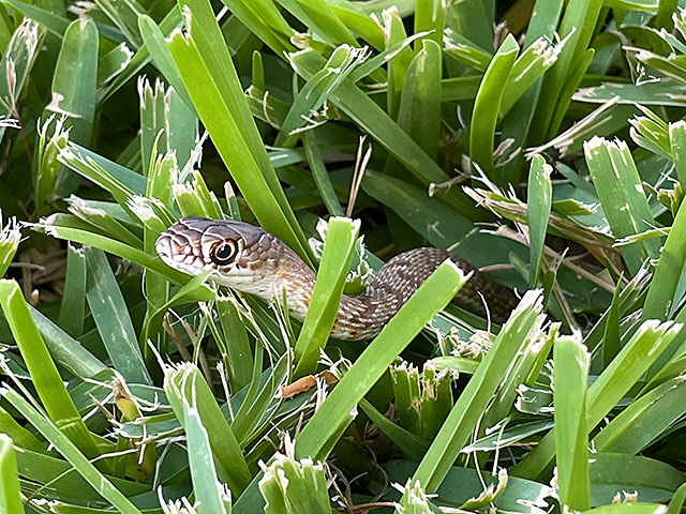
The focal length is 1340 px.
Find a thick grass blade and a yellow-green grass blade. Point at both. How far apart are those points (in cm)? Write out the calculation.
Thick grass blade: pixel (377, 358), depth ≈ 24.9 cm
Yellow-green grass blade: pixel (479, 391), depth ≈ 24.8 cm
Gap in the image plane ≈ 2.0 cm
Depth gap = 24.9 − 24.8 = 0.1 cm
Distance = √(gap in the image plane² + depth gap²) = √(2.0² + 0.1²) = 2.0 cm
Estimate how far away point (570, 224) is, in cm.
30.8
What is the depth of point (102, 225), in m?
0.300
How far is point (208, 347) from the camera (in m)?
0.309
